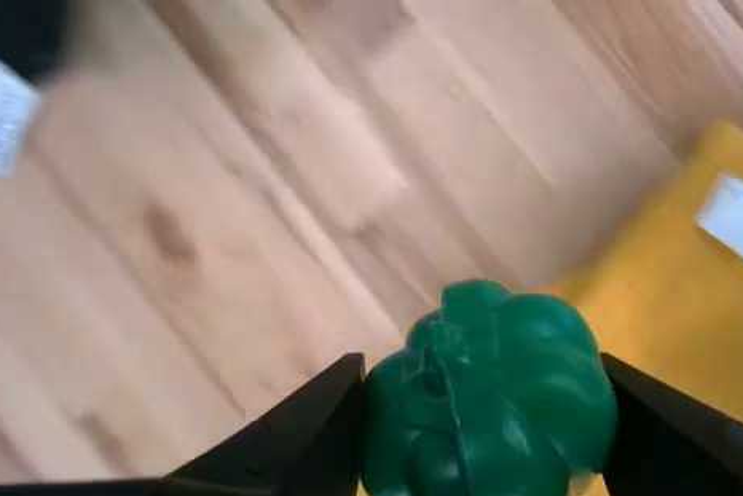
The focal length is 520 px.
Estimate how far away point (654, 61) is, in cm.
19.7
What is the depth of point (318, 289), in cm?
23.7
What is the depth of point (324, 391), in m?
0.09
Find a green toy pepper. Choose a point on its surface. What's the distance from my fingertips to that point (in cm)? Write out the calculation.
Where the fingertips would meet: at (485, 376), depth ≈ 10.9 cm
Green toy pepper: at (493, 399), depth ≈ 8.2 cm
Ahead = object depth − fingertip depth = 8.2 − 10.9 = -2.7 cm
Right of the fingertips ≈ -0.1 cm
Down from the fingertips ≈ -0.1 cm
Distance = √(ahead² + right² + down²) = √((-2.7)² + (-0.1)² + (-0.1)²) = 2.7 cm
